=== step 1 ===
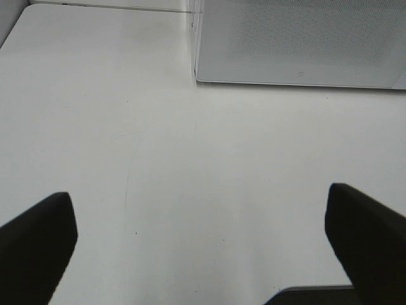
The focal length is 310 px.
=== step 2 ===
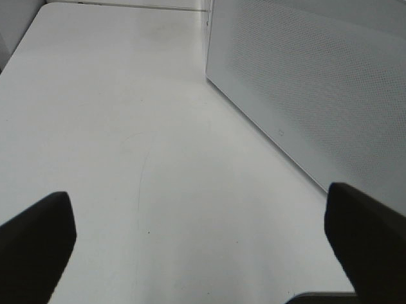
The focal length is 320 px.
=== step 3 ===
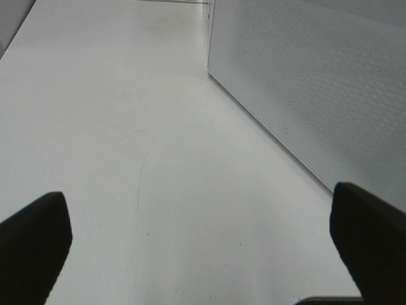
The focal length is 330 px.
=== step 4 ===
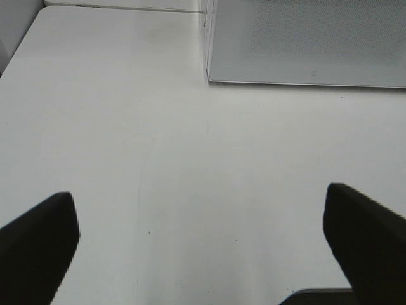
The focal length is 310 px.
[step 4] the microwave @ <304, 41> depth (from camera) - 485 millimeters.
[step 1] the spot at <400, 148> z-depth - 487 millimeters.
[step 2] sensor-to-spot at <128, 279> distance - 339 millimeters.
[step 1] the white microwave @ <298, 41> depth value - 489 millimeters.
